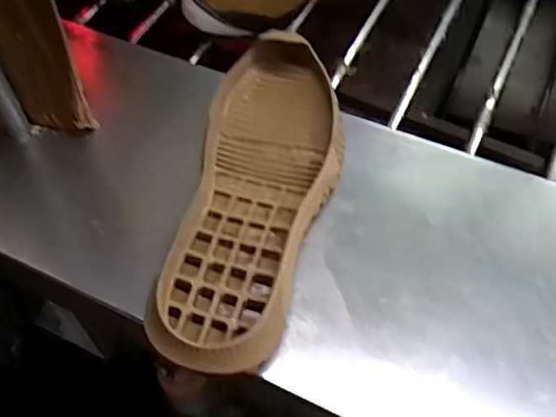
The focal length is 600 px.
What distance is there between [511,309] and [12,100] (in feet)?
1.353

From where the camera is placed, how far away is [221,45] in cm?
62.1

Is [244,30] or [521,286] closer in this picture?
[521,286]

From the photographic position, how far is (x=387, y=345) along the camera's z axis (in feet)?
1.323

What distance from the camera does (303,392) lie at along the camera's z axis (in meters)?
0.383

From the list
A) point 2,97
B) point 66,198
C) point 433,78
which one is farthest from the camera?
point 433,78

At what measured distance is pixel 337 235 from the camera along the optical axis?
44.5 cm

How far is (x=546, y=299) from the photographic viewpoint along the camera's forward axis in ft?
1.378

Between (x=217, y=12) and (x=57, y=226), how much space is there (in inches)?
10.21

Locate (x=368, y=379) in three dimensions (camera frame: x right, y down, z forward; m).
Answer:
(0.059, 0.111, 0.390)

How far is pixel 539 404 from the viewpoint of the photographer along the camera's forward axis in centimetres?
38.0

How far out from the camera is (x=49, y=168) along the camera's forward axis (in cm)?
53.7

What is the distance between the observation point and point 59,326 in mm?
702

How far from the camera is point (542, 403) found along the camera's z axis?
0.380 m

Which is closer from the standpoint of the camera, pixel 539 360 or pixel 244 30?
pixel 539 360

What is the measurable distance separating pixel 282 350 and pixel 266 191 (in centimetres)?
12.2

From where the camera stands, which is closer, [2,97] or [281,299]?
[281,299]

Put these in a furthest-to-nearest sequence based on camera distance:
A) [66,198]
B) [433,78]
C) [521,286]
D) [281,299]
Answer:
[433,78]
[66,198]
[521,286]
[281,299]

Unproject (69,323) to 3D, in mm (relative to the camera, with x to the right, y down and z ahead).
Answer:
(-250, 138, 705)

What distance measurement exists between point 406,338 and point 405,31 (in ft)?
2.017

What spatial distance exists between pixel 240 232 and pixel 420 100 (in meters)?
0.507

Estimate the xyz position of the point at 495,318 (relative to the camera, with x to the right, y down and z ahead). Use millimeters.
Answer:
(147, 75, 412)
